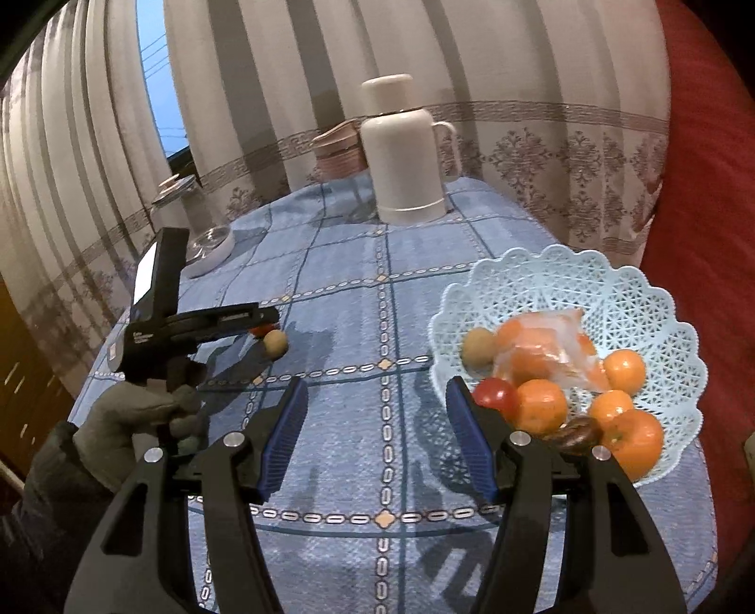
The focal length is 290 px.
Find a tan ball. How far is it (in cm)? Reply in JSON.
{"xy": [275, 343], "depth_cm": 27.3}
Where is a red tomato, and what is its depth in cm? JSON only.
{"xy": [496, 395], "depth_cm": 15.1}
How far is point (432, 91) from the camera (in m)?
0.510
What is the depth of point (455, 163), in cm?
40.6
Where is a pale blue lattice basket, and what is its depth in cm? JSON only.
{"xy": [614, 293], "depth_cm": 19.5}
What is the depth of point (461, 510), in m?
0.137
